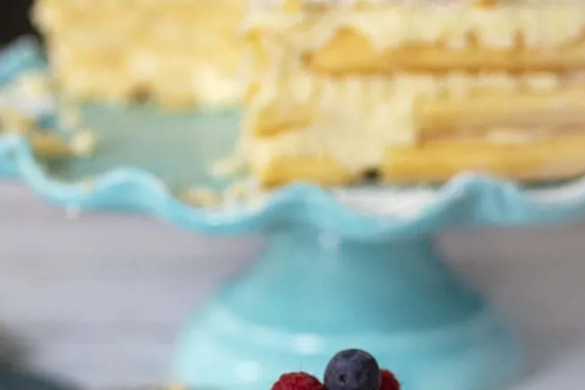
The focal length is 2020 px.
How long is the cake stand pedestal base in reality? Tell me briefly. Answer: Around 11.8 cm long.
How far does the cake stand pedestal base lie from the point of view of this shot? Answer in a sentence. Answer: It's about 73.5 cm away.
